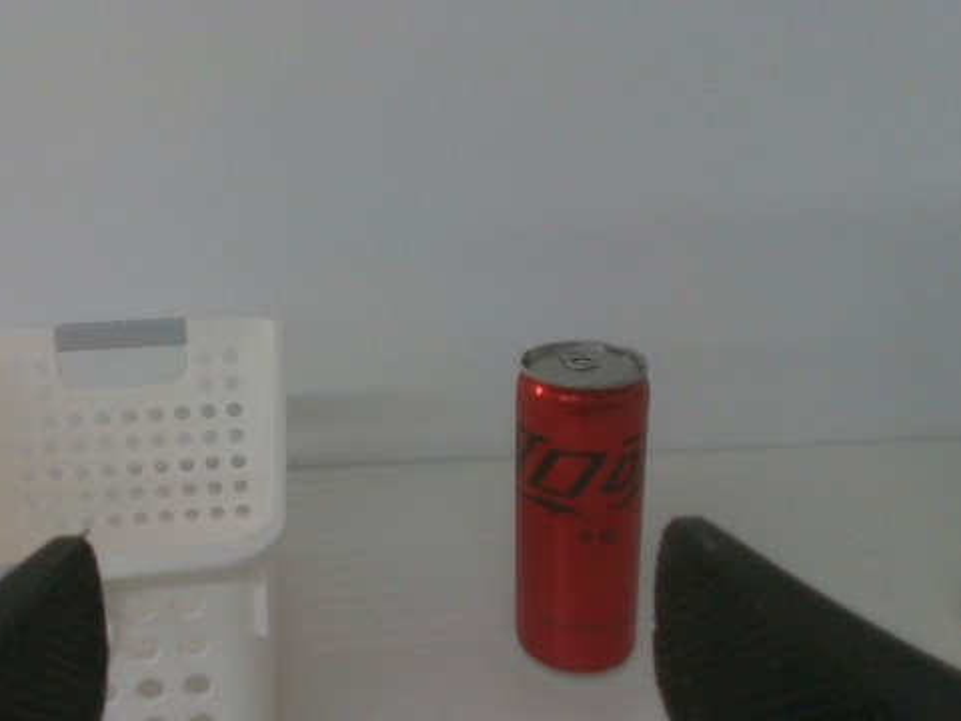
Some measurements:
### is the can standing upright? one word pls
Yes

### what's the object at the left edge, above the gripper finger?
It's a white plastic basket with round holes.

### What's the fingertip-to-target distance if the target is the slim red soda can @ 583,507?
The gap is 29.5 centimeters.

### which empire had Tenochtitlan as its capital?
The Aztec Empire

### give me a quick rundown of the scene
A red drink can with dark lettering stands on a white surface in front of a plain pale wall. To its left is a white plastic basket with rows of round holes, partly cut off by the frame. Two dark gripper fingers reach in from the bottom left and bottom right.

